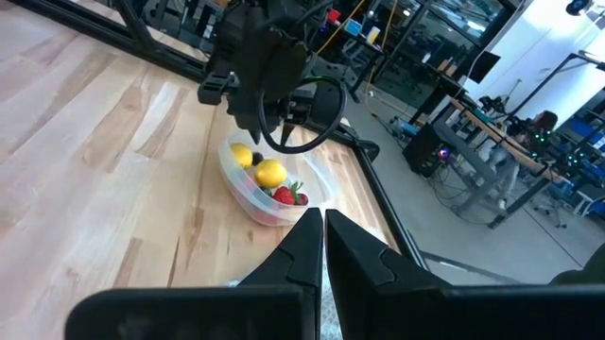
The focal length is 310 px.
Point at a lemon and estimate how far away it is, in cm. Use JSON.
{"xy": [269, 173], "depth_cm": 45.0}
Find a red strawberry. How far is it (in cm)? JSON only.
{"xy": [285, 193], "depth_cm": 42.9}
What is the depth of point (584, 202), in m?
3.929
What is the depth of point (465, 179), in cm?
350.6
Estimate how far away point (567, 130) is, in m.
3.673
